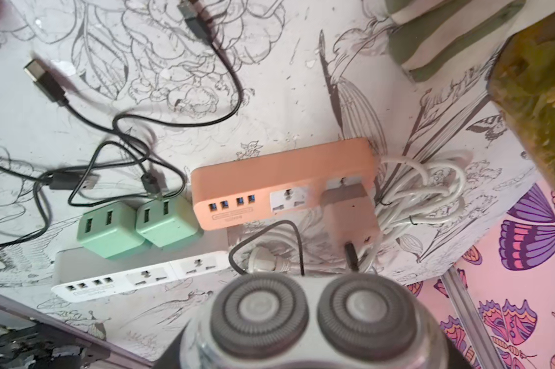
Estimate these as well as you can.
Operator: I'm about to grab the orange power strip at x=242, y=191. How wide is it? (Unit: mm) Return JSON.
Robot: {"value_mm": 51}
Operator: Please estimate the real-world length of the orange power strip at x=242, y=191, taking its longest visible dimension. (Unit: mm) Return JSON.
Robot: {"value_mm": 152}
